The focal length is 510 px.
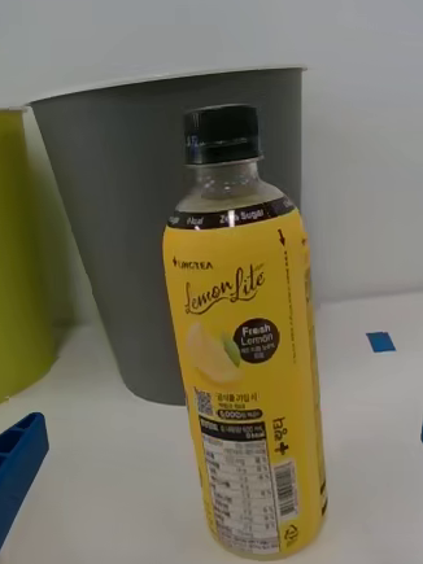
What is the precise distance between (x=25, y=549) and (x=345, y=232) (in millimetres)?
386

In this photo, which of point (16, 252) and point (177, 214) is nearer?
point (177, 214)

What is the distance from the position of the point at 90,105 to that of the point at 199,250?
6.08 inches

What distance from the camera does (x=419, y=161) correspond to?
0.48 metres

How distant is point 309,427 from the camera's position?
8.86 inches

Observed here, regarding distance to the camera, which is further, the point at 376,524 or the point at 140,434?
the point at 140,434

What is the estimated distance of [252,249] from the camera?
7.47 inches

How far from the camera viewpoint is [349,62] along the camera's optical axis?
1.478ft

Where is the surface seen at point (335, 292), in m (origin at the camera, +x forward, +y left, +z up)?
(0.538, -0.132, -0.011)

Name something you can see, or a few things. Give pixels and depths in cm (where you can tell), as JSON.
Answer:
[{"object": "yellow-orange plastic bottle", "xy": [247, 364], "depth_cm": 20.5}, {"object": "gray bin", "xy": [156, 236]}]

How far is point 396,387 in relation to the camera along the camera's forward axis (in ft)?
1.20

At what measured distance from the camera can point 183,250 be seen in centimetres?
19.9

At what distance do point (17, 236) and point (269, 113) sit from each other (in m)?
0.23

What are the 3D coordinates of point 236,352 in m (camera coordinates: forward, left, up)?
(0.204, -0.010, -0.028)

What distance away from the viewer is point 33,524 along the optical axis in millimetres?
290

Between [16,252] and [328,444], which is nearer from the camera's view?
[328,444]

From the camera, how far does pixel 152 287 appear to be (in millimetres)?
348

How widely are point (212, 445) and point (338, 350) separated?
0.768 ft
